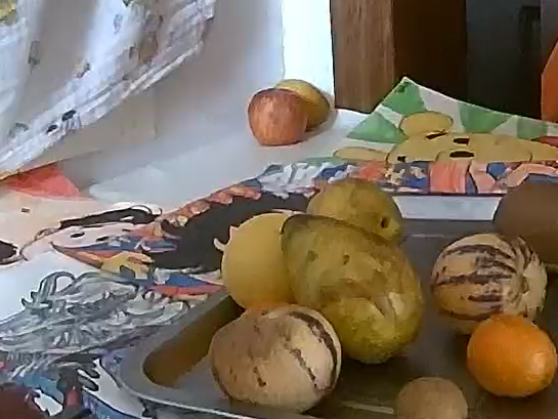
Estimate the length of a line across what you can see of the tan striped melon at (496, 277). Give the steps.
True span ≈ 5.4 cm
Edge pixels: (432, 291), (545, 268)
Apparent span = √((545 - 432)² + (291 - 268)²) = 115 px
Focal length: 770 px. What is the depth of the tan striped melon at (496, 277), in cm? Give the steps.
Depth = focal length × true span / apparent span = 770 × 5.4 / 115 = 36.2 cm
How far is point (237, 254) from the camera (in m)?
0.374
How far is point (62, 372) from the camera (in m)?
0.328
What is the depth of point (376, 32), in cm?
83.8
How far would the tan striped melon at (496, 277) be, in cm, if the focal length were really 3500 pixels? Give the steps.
Depth = focal length × true span / apparent span = 3500 × 5.4 / 115 = 164.3 cm
